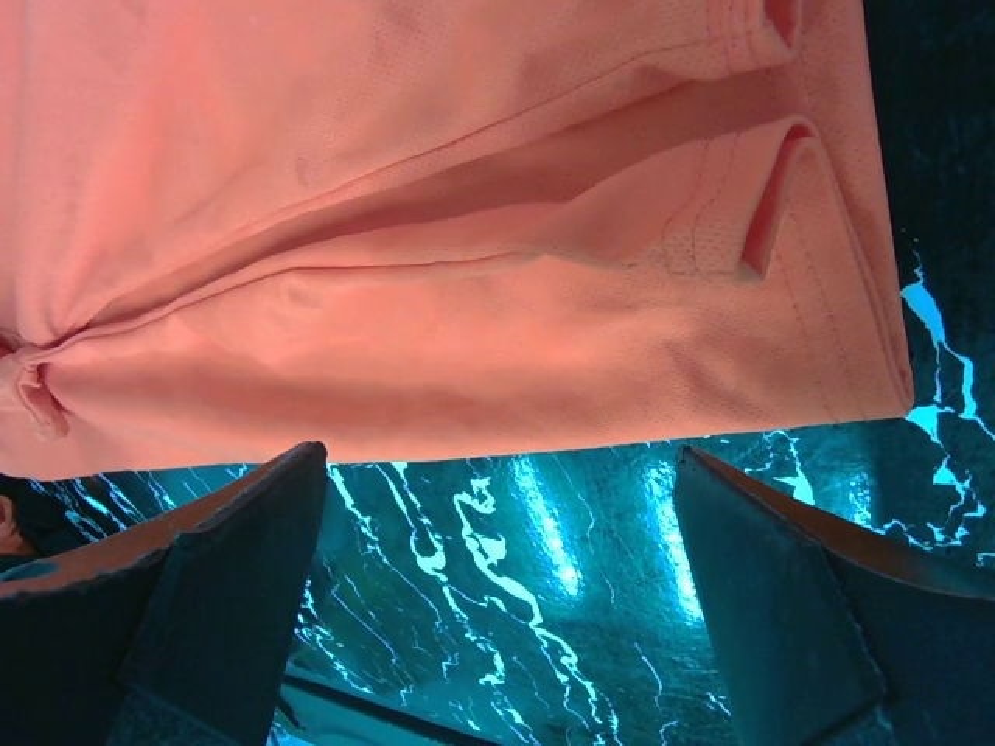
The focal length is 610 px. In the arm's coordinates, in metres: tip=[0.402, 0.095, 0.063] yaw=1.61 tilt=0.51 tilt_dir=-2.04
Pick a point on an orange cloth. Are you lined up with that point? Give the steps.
Orange cloth: at (381, 229)
Spot straight below the gripper: (565, 362)
Gap right in the picture: about -0.056 m
Gap up in the picture: about 0.034 m
Picture right, in the arm's axes = (cos(yaw), sin(yaw)) = (cos(1.61), sin(1.61)) = (-0.039, 0.999)
Picture up, in the arm's axes = (-sin(yaw), cos(yaw)) = (-0.999, -0.039)
Move = gap right * picture right + gap up * picture up = -0.056 * (-0.039, 0.999) + 0.034 * (-0.999, -0.039) = (-0.032, -0.057) m
Goal = tip + move = (0.402, 0.095) + (-0.032, -0.057) = (0.370, 0.038) m
Distance to move = sqrt((-0.032)^2 + (-0.057)^2) = 0.065 m
Lined up (within 0.02 m)? 0.065 >= 0.02, so no
